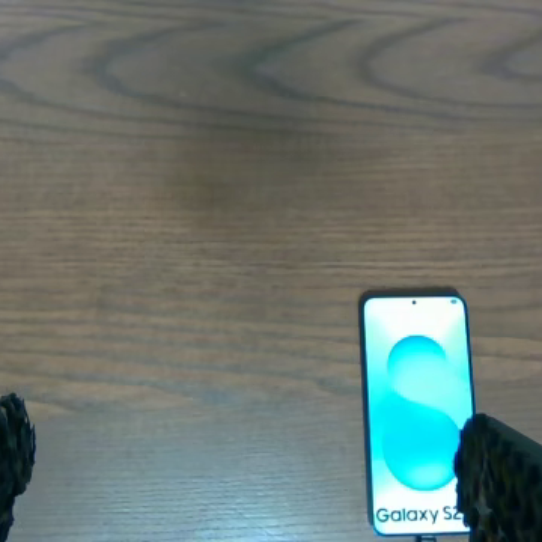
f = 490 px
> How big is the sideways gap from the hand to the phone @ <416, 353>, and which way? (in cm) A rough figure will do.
12 centimetres to the right
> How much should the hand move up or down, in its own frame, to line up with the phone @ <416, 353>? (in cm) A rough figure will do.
12 centimetres down
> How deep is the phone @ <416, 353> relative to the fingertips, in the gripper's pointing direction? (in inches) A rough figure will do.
8 inches
